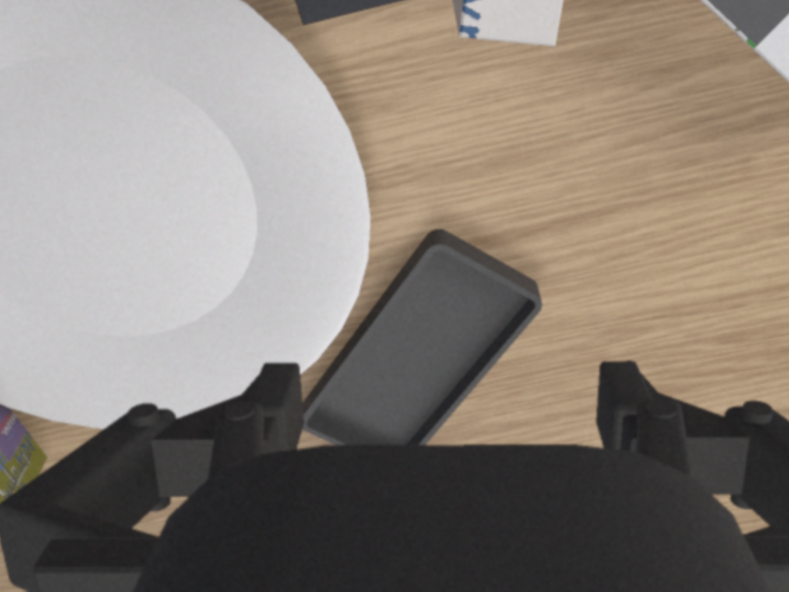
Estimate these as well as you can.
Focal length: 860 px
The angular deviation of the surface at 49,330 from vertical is 73 deg.
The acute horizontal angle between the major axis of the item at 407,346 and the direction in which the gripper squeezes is 56 deg.
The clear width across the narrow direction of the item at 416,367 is 2.4 in.
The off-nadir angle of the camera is 34 deg.
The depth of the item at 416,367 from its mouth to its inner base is 0.5 in.
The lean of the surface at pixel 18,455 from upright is 0 deg.
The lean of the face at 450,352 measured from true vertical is 90 deg.
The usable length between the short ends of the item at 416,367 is 5.2 in.
